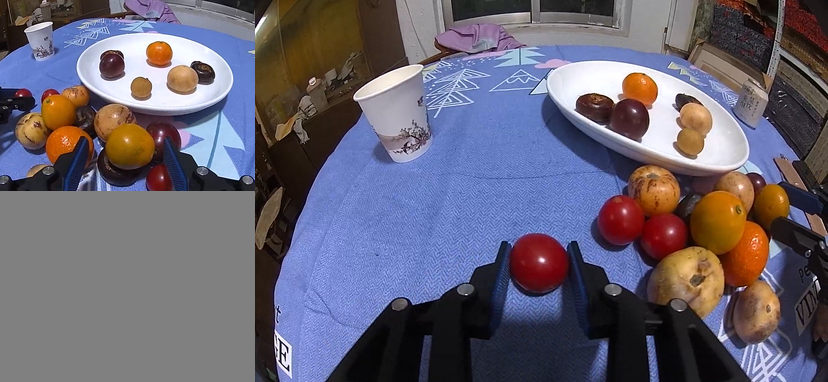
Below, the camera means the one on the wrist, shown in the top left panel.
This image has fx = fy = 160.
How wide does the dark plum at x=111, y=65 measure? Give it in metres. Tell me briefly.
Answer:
0.039m
